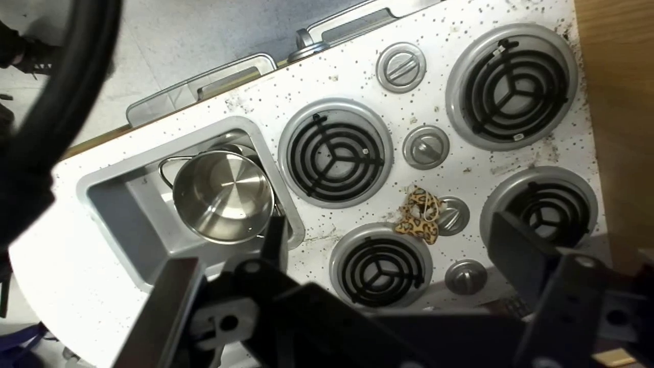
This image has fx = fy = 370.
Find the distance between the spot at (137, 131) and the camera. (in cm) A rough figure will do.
~45 cm
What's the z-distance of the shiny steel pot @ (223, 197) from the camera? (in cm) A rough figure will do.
~50 cm
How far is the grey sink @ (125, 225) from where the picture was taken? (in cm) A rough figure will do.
~52 cm
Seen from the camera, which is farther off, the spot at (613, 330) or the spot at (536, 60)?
the spot at (536, 60)
